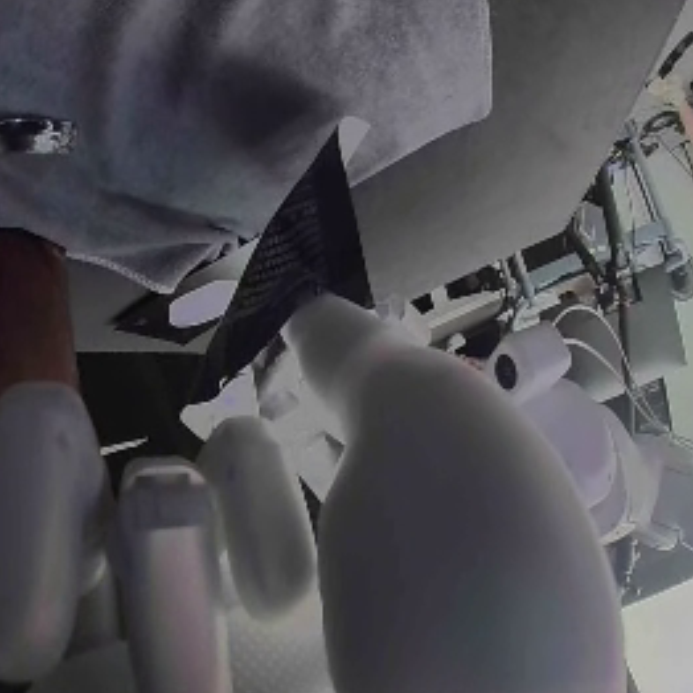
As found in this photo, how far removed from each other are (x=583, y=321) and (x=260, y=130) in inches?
56.57

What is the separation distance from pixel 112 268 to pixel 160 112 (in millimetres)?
118

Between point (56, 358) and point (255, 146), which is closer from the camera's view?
point (56, 358)

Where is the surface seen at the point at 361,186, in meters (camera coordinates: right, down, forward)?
(0.014, -0.111, 0.300)

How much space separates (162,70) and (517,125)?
279 millimetres

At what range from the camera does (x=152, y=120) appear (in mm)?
156

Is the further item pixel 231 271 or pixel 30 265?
pixel 231 271

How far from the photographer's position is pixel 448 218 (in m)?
0.415

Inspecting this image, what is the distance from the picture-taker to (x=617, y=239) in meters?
0.639

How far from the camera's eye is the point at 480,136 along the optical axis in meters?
0.284

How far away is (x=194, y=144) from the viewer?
0.185 meters

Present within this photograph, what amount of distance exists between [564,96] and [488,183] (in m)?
0.120

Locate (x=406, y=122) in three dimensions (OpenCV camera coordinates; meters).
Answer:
(0.043, -0.129, 0.241)

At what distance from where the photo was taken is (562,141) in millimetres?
319

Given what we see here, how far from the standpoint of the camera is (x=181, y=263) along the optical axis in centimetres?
25.3

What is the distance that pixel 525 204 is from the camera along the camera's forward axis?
440 millimetres

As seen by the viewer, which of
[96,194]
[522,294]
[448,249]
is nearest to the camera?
[96,194]

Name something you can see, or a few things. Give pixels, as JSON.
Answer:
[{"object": "packet", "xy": [294, 265]}]
